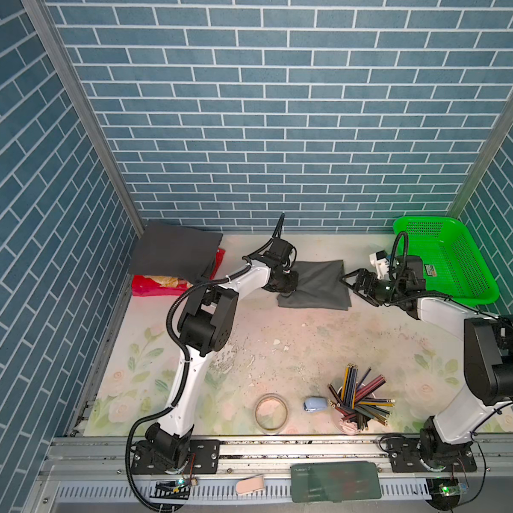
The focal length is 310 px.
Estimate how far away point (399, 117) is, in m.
0.918
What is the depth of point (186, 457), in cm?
68.6
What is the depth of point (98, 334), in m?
0.978
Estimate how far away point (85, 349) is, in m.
0.903
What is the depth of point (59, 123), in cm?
80.3
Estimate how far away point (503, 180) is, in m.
0.941
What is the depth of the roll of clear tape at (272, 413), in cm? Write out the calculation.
Actual size ≈ 9.1 cm
Endpoints: (254, 413), (289, 413)
Size in pixels = 289 − 254 = 35 px
Depth = focal length × actual size ÷ size in pixels = 310 × 9.1 ÷ 35 = 80.6 cm
